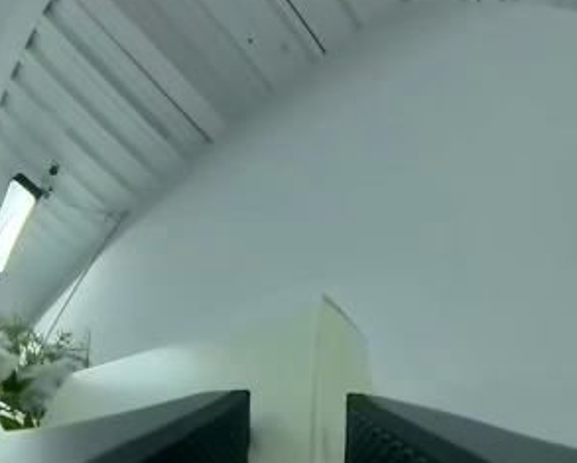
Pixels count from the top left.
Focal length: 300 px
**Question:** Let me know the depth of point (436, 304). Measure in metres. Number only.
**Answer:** 0.182

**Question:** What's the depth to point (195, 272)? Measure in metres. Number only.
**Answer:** 0.470

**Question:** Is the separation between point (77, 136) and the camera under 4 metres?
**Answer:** yes

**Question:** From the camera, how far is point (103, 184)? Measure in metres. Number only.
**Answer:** 1.748

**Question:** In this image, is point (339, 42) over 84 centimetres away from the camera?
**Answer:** yes

